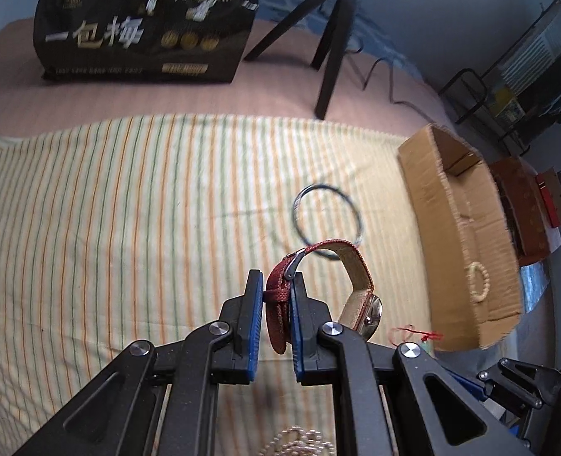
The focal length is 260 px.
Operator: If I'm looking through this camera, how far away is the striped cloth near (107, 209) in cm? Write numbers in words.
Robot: Fifteen centimetres.
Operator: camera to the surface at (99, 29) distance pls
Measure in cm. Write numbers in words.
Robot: Fourteen centimetres.
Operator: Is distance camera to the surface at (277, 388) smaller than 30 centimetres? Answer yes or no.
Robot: Yes.
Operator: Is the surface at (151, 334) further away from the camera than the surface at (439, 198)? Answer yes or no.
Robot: No.
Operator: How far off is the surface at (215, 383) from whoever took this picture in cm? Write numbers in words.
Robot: Six centimetres.
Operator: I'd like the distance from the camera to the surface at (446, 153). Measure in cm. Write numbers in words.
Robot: Thirty centimetres.
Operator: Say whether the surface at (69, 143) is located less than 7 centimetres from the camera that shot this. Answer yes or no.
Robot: No.
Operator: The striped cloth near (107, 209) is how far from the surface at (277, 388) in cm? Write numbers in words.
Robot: Eighteen centimetres.
